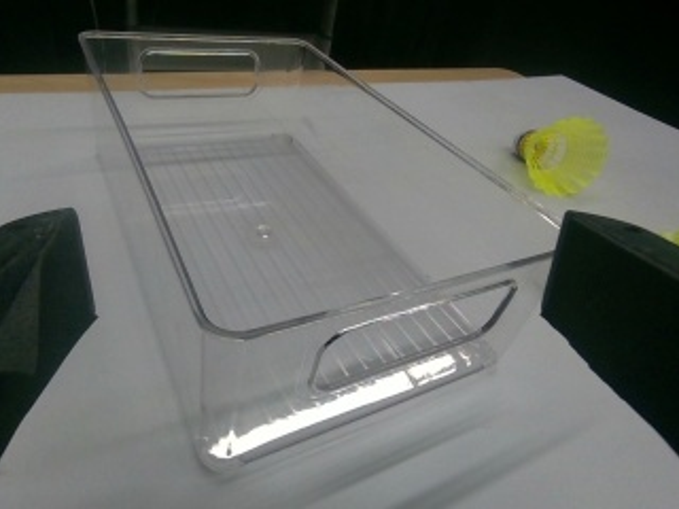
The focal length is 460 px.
Operator: Estimate how far the spot at column 565, row 109 lies from the spot at column 177, row 94 in the physical scene. Answer in mm. Return JSON.
Robot: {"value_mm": 512}
Operator: Tell me how far into the scene the spot at column 561, row 208 sits, measured from the camera. Answer in mm. Return JSON.
Robot: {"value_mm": 385}
Operator: Find the depth of the spot at column 177, row 94. Answer in mm. Return JSON.
Robot: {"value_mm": 315}
Operator: Can you see whether the spot at column 37, row 32 or the spot at column 399, row 437 is farther from the camera? Return JSON.
Robot: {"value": "spot at column 37, row 32"}
Operator: What's the additional depth of the spot at column 565, row 109 compared with the spot at column 262, row 353? Answer in mm. Return JSON.
Robot: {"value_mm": 497}
Operator: From the camera, how far is the spot at column 559, row 204? Answer in mm. Return JSON.
Robot: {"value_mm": 391}
Operator: Judging from the image, how far is the spot at column 262, row 353 from the spot at column 399, row 437? Answer in mm. Return JSON.
Robot: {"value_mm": 93}
